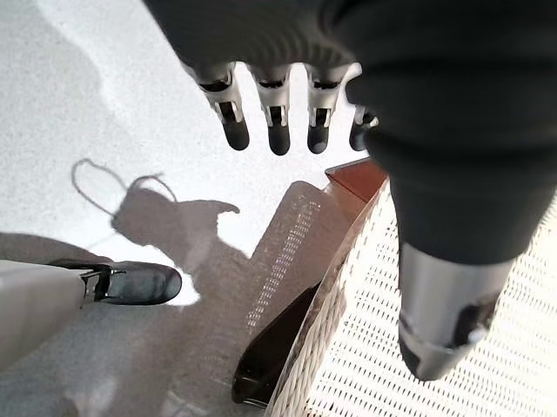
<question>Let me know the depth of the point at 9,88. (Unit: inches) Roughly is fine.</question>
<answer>17</answer>
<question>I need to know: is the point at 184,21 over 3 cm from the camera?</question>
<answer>yes</answer>
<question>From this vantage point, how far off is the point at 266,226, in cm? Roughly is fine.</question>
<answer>56</answer>
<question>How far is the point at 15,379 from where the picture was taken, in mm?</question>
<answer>382</answer>
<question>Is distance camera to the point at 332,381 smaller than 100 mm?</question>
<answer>no</answer>
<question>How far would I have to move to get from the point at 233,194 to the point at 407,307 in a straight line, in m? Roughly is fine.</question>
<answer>0.49</answer>
